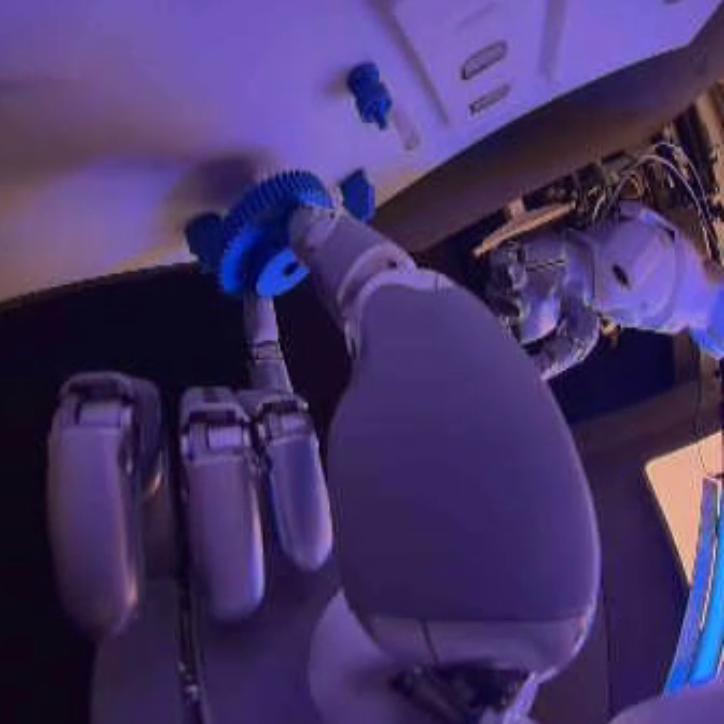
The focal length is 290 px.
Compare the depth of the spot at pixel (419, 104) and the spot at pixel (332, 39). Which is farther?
The spot at pixel (419, 104)
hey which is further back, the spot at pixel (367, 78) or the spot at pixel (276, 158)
The spot at pixel (276, 158)
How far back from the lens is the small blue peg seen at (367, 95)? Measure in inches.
3.7 in
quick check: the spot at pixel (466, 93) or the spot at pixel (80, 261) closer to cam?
The spot at pixel (80, 261)
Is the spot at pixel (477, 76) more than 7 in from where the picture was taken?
No
